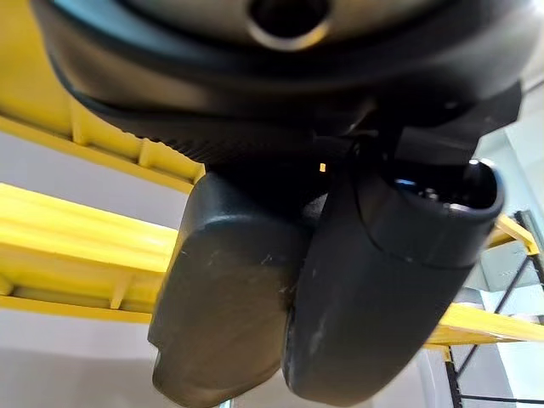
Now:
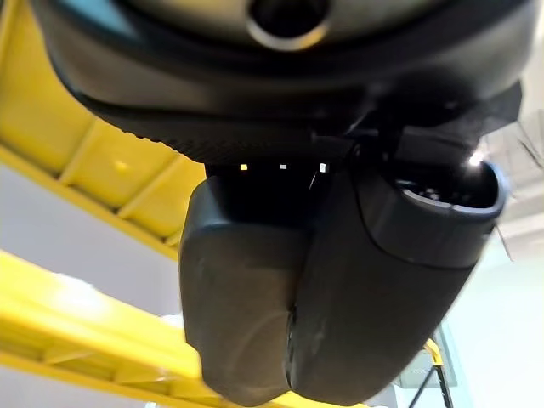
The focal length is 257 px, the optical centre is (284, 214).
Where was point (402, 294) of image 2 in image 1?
on the gripper
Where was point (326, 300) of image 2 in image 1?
on the gripper
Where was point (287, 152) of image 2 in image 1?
on the gripper
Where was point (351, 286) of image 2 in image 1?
on the gripper
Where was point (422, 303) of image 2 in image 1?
on the gripper
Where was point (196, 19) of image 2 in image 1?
on the gripper
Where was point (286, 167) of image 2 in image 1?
moved
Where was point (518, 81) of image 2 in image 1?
on the gripper
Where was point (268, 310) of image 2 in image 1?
moved
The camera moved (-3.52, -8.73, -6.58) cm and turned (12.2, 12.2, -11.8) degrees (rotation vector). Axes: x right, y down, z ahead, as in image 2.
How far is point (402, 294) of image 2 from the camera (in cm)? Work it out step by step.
Match in image 1: it moves with the camera, so can't triangulate
Depth ≈ 6.2 cm
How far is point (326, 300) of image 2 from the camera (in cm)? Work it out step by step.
Match in image 1: it moves with the camera, so can't triangulate
Depth ≈ 7.2 cm
